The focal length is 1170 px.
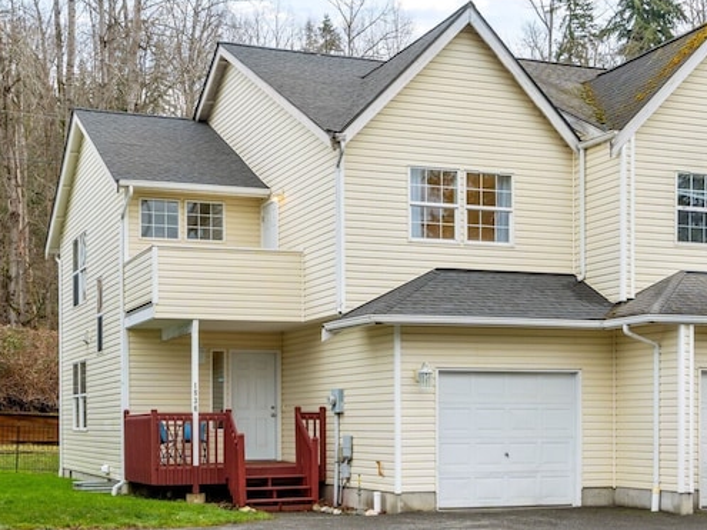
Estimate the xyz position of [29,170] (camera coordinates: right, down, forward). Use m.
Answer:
(-11.18, -3.25, 40.73)

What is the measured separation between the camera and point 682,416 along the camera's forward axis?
17.2 metres

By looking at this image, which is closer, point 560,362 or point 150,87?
point 560,362

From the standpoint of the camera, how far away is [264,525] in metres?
16.2

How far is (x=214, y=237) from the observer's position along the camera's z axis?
21.8 m

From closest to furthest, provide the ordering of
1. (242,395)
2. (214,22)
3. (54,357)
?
(242,395) < (54,357) < (214,22)

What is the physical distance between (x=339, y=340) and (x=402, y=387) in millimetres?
2174

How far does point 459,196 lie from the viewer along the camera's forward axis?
19.3m

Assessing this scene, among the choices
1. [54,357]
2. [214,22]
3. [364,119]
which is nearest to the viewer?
[364,119]

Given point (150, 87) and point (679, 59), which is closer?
point (679, 59)

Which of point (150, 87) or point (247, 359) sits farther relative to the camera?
point (150, 87)

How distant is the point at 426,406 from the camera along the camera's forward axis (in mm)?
17697

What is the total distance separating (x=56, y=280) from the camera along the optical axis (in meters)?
39.9

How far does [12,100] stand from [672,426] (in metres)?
28.5

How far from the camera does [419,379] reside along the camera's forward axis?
17.6 meters

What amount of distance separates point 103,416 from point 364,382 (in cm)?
717

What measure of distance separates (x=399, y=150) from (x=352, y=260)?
79.6 inches

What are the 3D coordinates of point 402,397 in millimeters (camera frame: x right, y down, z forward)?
(731, 2000, 17539)

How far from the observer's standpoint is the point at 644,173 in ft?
62.7

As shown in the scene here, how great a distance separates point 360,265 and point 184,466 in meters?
4.46

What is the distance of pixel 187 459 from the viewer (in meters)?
19.4

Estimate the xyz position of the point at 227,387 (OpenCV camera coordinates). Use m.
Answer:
(-2.34, 2.28, 21.75)

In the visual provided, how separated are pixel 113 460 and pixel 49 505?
5116mm
